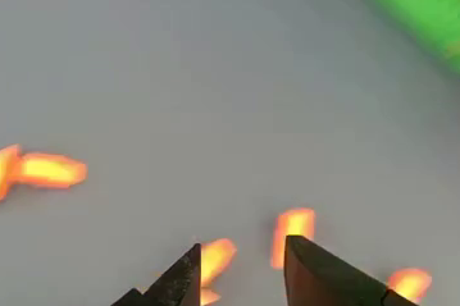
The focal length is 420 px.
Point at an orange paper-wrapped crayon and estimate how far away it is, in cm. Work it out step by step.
Pixel: (46, 170)
Opposite edges: (18, 166), (84, 175)
Span in pixels = √((84 - 18)² + (175 - 166)²) = 67 px
Physical span ≈ 2.9 cm
Distance from the camera = focal length × physical span / span in pixels = 420 × 2.9 / 67 = 18.2 cm
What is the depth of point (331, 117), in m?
0.224
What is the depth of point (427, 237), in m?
0.205
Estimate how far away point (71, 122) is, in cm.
20.0
